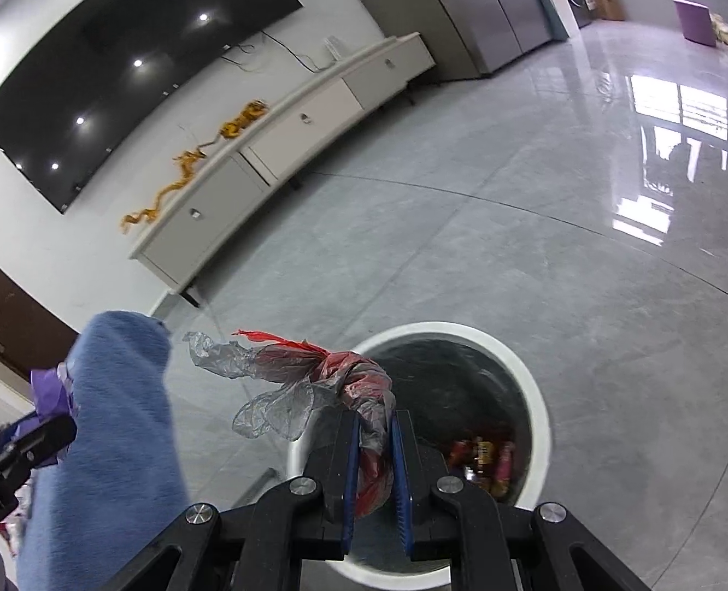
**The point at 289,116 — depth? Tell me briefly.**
Depth: 134 cm.

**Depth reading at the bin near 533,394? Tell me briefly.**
Around 24 cm.

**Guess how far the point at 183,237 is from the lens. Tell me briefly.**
128 cm, roughly.

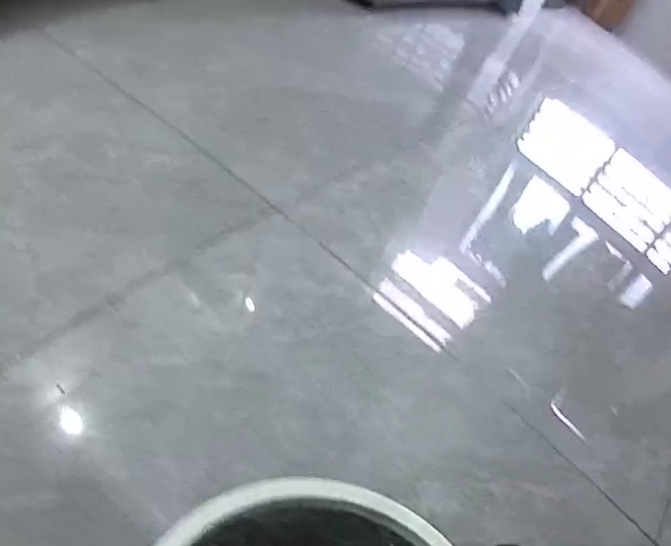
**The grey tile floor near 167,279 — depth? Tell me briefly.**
Depth: 82 cm.

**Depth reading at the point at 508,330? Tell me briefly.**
Around 98 cm.

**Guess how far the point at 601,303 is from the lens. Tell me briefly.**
114 cm, roughly.

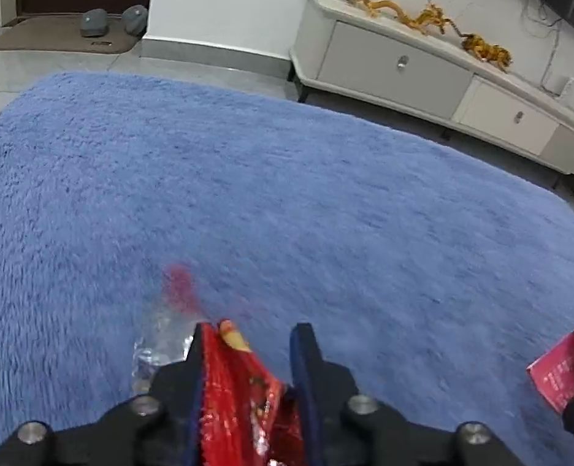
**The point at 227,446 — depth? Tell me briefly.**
Depth: 8 cm.

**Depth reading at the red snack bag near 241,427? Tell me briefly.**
Around 9 cm.

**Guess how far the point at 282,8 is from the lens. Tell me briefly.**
128 cm, roughly.

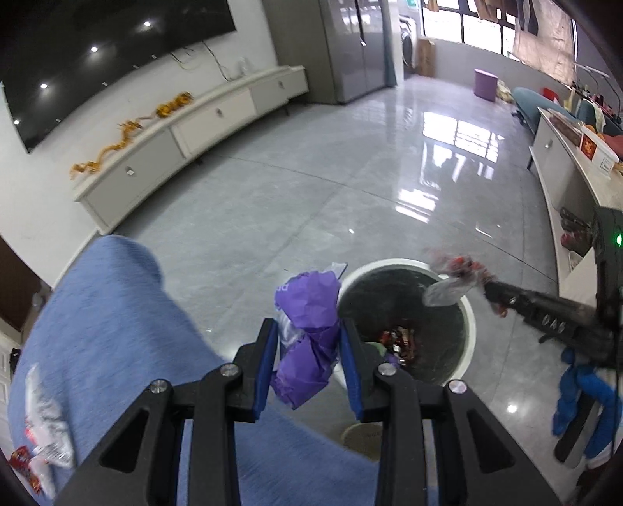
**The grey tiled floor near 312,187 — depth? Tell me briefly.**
Depth: 100 cm.

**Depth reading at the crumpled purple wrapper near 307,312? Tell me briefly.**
Around 11 cm.

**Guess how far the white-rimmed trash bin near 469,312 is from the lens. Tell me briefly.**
32 cm, roughly.

